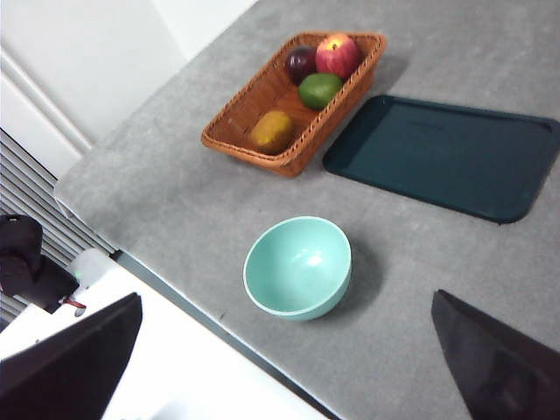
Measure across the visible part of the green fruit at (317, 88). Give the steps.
Real span ≈ 6.0 cm
Opposite edges: (304, 104), (330, 74)
Span in pixels = √((330 − 304)² + (104 − 74)²) = 40 px
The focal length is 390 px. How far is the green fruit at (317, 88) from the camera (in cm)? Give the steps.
Distance from the camera = focal length × real span / span in pixels = 390 × 6.0 / 40 = 58.5 cm
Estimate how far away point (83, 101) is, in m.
1.41
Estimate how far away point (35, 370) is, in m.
0.08
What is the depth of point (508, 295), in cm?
37.9
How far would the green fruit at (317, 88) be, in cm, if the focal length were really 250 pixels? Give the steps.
Distance from the camera = focal length × real span / span in pixels = 250 × 6.0 / 40 = 37.5 cm
